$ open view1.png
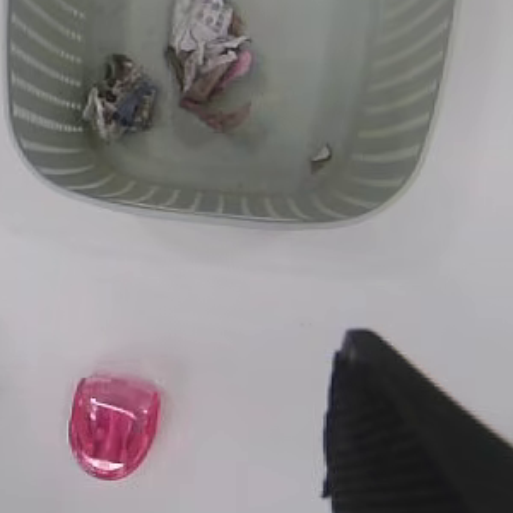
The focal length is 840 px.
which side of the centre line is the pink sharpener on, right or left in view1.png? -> left
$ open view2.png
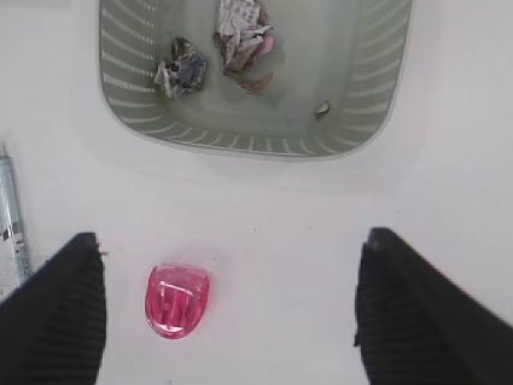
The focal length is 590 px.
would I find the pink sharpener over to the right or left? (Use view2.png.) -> left
